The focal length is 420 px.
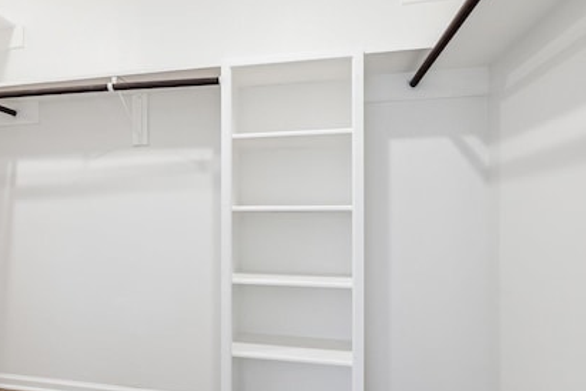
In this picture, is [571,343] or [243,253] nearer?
[571,343]

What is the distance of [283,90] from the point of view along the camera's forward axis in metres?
2.27

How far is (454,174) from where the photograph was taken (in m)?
2.22

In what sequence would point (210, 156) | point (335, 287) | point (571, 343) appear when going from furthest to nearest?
1. point (210, 156)
2. point (335, 287)
3. point (571, 343)

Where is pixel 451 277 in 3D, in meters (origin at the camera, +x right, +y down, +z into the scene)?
(0.76, 0.41, 2.19)

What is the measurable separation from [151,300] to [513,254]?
1.82 metres

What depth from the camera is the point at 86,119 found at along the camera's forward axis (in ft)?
7.91

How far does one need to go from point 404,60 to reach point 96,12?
5.81 feet

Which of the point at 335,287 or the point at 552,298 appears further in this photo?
the point at 335,287

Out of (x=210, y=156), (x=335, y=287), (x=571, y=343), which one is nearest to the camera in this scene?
(x=571, y=343)

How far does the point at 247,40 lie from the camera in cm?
231

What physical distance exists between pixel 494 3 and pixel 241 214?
1359mm

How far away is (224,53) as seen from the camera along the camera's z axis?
91.4 inches

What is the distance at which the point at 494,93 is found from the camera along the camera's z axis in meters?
2.16

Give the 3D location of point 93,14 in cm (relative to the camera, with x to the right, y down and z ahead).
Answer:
(-120, -107, 242)

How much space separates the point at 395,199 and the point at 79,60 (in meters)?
1.99

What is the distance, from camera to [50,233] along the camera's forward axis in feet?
7.84

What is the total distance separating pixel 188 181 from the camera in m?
2.33

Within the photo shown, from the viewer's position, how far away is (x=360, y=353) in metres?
1.89

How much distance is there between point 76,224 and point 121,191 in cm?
36

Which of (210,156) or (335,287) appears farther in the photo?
(210,156)

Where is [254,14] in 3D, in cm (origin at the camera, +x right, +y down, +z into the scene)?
(-22, -97, 232)

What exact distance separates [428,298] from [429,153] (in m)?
0.73
